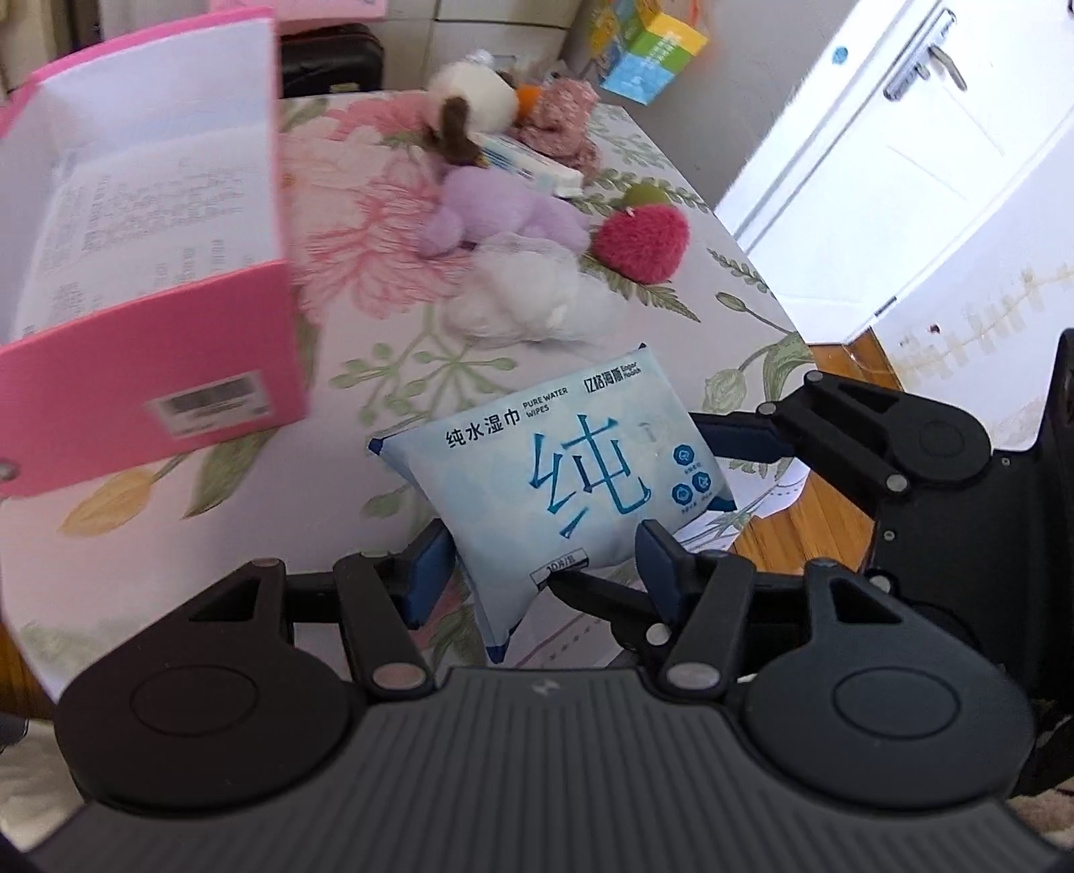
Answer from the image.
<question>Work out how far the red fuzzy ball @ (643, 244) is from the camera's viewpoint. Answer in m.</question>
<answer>Around 0.312 m</answer>
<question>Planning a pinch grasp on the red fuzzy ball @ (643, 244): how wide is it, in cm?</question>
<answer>Around 5.7 cm</answer>
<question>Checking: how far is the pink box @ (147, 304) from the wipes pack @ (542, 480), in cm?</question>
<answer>Around 14.4 cm</answer>
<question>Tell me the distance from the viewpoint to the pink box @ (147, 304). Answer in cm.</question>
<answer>Around 11.5 cm</answer>
